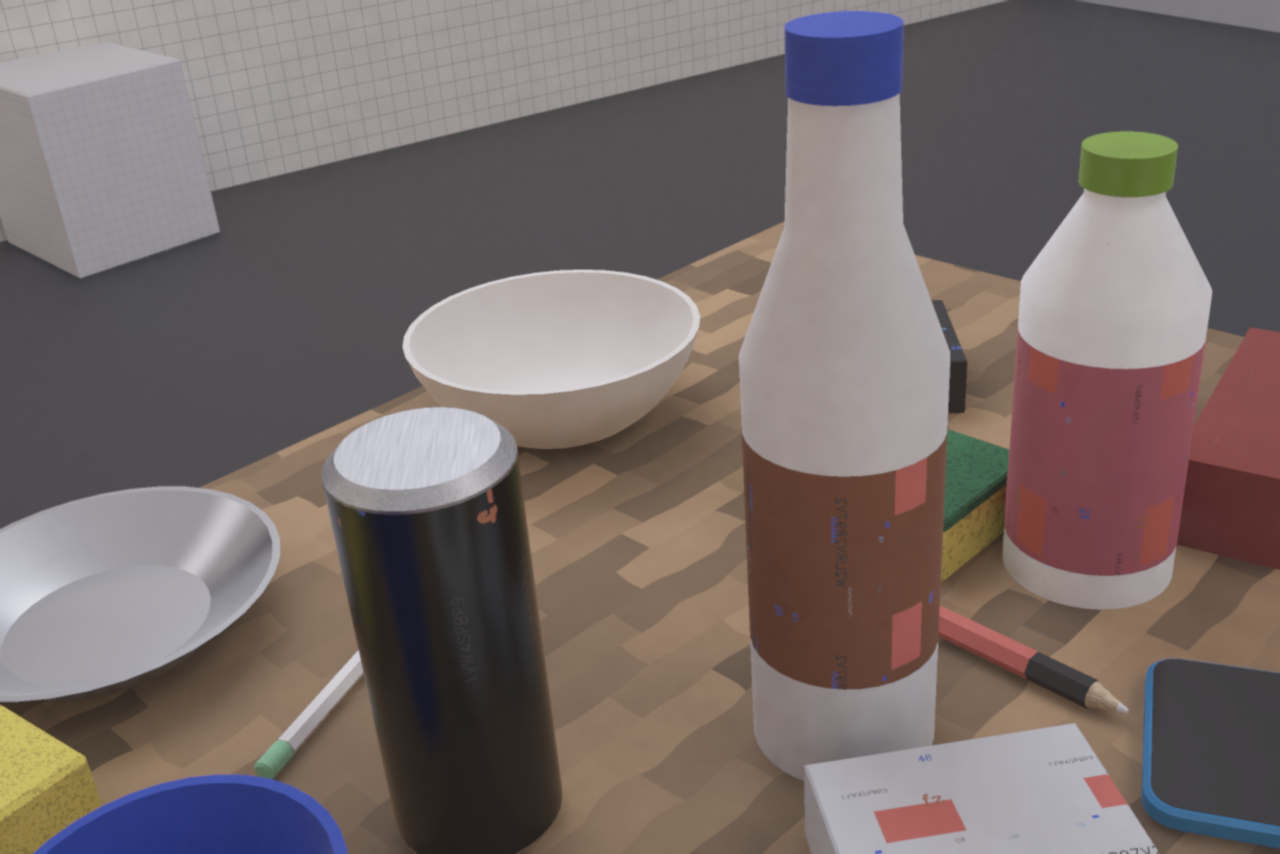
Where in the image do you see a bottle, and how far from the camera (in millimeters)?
(1106, 386), 453 millimeters

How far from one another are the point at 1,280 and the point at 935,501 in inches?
105.40

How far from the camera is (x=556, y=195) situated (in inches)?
113.84

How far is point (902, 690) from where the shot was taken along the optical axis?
41.1 cm

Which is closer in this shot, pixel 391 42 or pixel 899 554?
pixel 899 554

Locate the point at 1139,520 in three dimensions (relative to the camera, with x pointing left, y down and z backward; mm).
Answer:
(-178, 33, -478)

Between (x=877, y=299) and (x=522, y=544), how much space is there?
0.384 feet

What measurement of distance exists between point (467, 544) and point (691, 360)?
0.37 meters

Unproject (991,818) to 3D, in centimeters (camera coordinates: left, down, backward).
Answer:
(-9.7, 10.8, -37.0)

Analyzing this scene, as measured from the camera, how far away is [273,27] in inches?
119.51

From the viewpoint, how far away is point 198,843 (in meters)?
0.34

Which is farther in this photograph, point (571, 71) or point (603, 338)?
point (571, 71)

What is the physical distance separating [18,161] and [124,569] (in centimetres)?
237.9

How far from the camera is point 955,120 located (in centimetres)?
316.6

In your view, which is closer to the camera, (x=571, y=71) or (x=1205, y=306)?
(x=1205, y=306)

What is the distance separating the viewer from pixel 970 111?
3222 mm

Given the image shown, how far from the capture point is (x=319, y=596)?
1.771ft

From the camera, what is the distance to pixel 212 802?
337 mm
